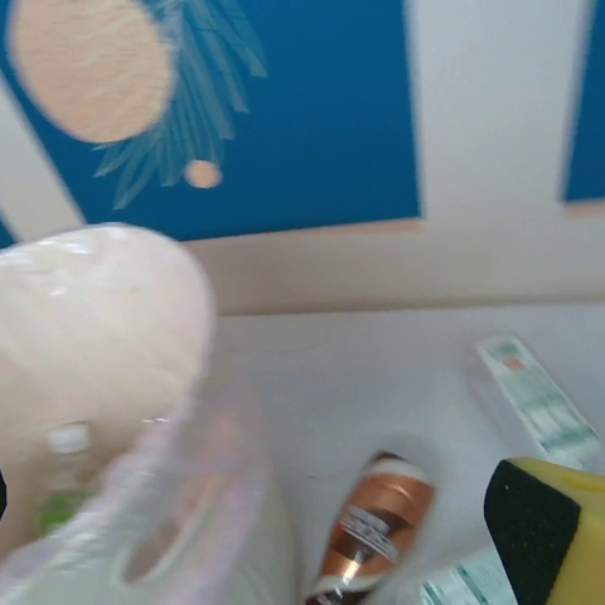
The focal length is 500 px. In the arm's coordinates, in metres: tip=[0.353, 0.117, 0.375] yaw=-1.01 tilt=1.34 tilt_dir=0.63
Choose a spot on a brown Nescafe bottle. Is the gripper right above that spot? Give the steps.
Brown Nescafe bottle: at (374, 530)
Spot straight below the gripper: below the picture
Offset right in the picture ≈ 0.013 m
Offset up in the picture ≈ 0.125 m
Picture right, in the arm's axes = (cos(yaw), sin(yaw)) = (cos(-1.01), sin(-1.01)) = (0.532, -0.847)
Picture up, in the arm's axes = (-sin(yaw), cos(yaw)) = (0.847, 0.532)
Move = offset right × picture right + offset up × picture up = 0.013 × (0.532, -0.847) + 0.125 × (0.847, 0.532) = (0.113, 0.055) m
New position = tip + move = (0.353, 0.117) + (0.113, 0.055) = (0.466, 0.172) m
Distance to move = √(0.113² + 0.055²) = 0.126 m
Lined up (within 0.02 m)? 0.126 ≥ 0.02, so no
